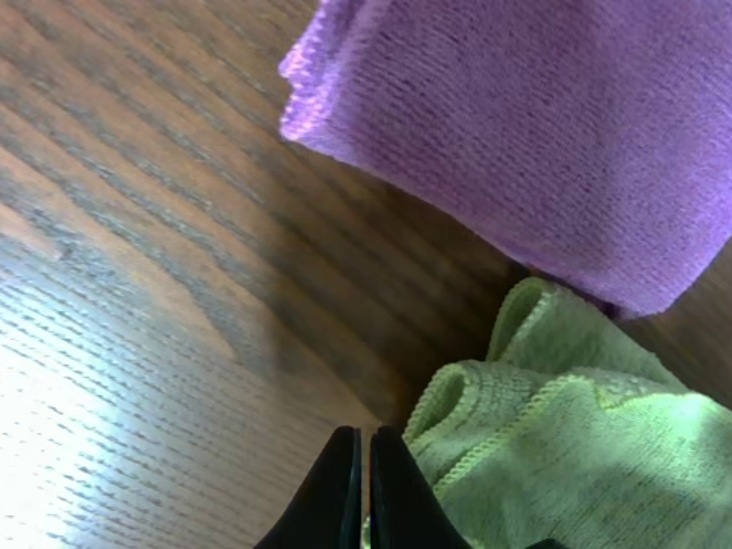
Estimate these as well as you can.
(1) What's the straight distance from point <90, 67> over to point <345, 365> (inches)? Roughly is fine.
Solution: 5 inches
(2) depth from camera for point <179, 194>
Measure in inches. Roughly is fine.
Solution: 6 inches
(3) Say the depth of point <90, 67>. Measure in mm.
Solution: 141 millimeters
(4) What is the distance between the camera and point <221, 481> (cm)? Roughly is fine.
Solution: 16 centimeters
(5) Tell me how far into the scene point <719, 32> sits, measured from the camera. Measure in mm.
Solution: 126 millimeters
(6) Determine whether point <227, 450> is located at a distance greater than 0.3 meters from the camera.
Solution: no
